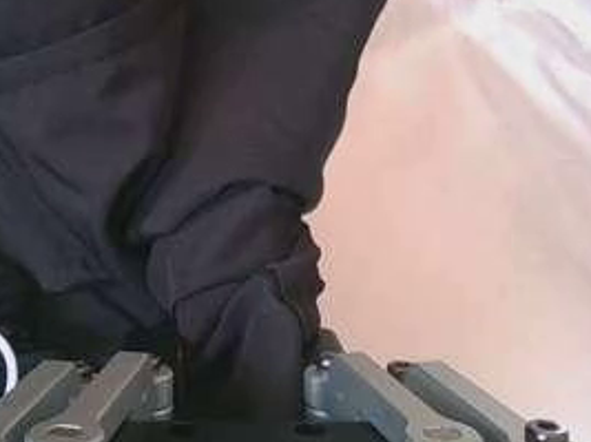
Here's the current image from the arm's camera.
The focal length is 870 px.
Input: what is distance of the spot at (430, 200) to the camera
Output: 18.4 in
Input: Distance from camera to the spot at (397, 127): does it exceed 15 in? Yes or no?
Output: Yes
Input: The spot at (361, 323) and the spot at (499, 244): which is further from the camera?
Output: The spot at (499, 244)
